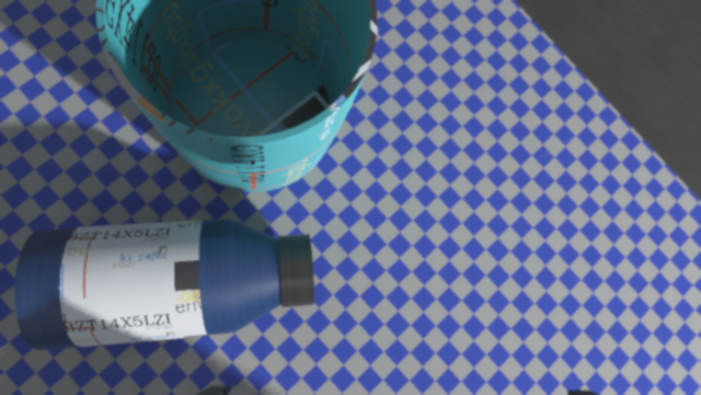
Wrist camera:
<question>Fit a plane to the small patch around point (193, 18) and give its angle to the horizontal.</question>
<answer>88°</answer>
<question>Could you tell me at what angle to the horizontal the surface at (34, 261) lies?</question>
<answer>24°</answer>
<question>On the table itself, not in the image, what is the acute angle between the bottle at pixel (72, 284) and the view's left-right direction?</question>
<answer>4°</answer>
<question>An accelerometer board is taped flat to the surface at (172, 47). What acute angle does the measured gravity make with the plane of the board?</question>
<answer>3°</answer>
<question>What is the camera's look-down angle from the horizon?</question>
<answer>77°</answer>
